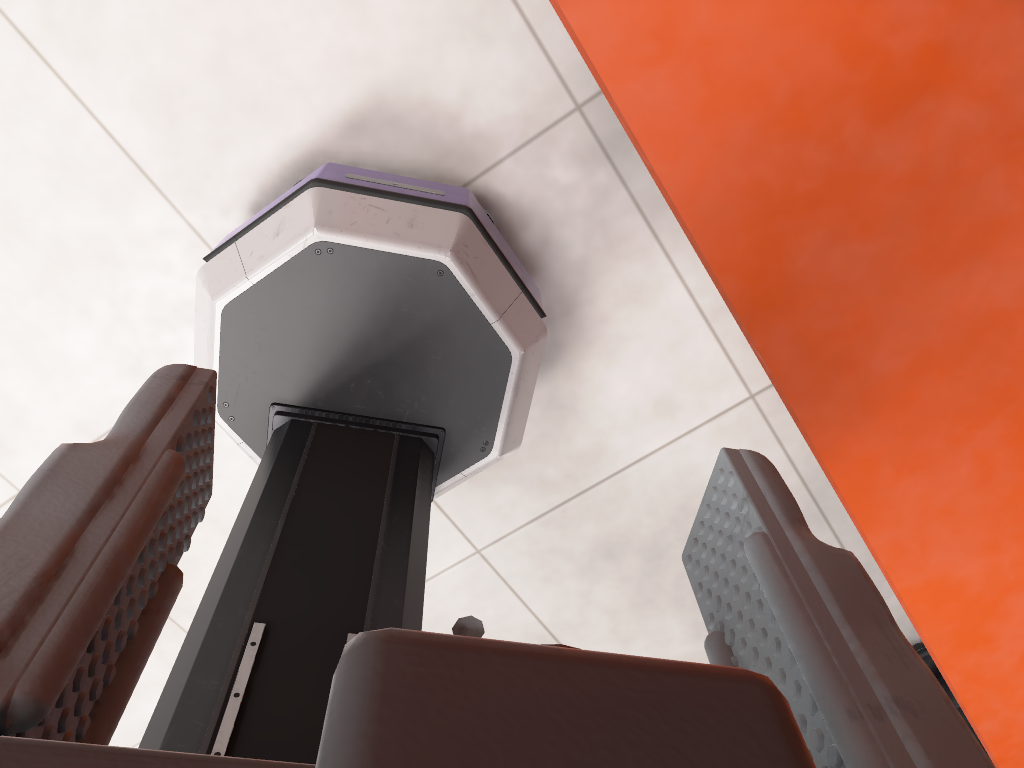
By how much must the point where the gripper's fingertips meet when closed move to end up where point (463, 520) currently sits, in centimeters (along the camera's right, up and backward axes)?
(-8.4, -24.5, -139.0)

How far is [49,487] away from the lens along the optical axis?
107mm

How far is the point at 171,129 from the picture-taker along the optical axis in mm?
1199

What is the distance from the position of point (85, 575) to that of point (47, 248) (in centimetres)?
138.0

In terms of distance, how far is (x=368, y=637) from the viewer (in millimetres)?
53

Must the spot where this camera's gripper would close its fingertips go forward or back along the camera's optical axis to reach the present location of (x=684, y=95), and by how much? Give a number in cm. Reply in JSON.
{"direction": "forward", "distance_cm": 30.5}

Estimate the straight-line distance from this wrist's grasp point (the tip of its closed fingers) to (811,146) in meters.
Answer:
0.403

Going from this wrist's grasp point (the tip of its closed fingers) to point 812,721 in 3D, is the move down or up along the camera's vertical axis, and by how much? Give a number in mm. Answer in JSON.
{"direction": "down", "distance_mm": 30}

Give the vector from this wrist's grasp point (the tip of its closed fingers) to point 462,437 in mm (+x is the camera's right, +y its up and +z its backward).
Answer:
(-63, -61, -1016)

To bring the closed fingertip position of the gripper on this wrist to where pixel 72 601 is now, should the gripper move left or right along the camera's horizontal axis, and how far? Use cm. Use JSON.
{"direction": "left", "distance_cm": 4.1}

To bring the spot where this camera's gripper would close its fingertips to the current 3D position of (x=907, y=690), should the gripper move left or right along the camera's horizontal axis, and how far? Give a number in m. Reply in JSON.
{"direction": "right", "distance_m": 0.060}

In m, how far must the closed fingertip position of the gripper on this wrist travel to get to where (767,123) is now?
0.390

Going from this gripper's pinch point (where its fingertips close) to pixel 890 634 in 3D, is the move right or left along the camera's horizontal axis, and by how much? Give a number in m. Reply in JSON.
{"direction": "right", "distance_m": 0.063}

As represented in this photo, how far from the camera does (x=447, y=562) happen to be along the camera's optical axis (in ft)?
5.221

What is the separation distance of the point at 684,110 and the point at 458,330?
659 millimetres

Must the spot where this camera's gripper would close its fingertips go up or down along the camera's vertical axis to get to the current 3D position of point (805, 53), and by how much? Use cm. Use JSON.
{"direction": "up", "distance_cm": 20.3}

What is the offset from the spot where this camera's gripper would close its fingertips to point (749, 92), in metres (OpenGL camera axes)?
(0.145, 0.184, -0.306)

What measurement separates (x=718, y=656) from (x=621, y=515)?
4.745ft

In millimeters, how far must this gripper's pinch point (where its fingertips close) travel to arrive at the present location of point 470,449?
1031

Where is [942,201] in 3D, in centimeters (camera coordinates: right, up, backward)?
(26.5, 11.2, -49.7)
